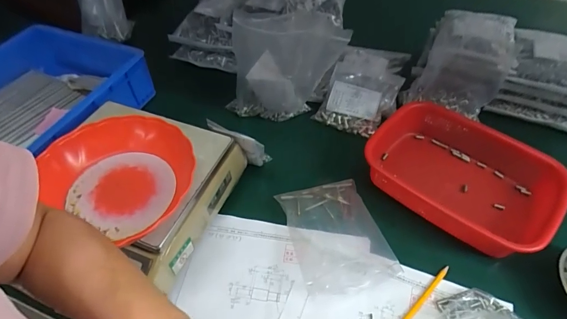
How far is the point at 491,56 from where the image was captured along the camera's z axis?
63.2 centimetres

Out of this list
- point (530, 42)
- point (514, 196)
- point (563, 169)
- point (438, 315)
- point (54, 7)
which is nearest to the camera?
point (438, 315)

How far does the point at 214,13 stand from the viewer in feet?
2.447

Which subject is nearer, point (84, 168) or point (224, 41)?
point (84, 168)

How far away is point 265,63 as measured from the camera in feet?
1.946

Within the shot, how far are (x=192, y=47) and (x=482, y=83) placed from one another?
0.593m

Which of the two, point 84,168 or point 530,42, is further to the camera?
point 530,42

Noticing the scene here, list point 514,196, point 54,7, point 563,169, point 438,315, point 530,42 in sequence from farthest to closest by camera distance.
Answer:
point 54,7 → point 530,42 → point 514,196 → point 563,169 → point 438,315

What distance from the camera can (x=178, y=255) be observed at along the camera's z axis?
47.2 centimetres

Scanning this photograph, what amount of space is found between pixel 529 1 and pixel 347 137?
709mm

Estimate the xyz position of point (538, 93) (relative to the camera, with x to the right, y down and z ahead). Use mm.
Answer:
(468, -121, 632)

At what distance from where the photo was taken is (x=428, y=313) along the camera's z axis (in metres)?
0.473

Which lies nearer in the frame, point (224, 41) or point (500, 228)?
point (500, 228)

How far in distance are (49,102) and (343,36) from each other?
55.5 cm

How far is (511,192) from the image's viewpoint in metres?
0.582

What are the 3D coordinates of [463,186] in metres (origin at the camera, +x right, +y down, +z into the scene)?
(0.304, 0.045, 0.583)

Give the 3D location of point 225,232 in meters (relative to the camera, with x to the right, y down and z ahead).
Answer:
(-0.095, 0.118, 0.562)

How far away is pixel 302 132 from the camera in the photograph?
2.344 feet

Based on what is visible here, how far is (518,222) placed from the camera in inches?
21.34

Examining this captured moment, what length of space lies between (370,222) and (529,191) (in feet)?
0.902

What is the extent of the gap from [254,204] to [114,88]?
348mm

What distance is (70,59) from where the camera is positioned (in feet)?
2.356

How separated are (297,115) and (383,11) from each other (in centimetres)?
54.2
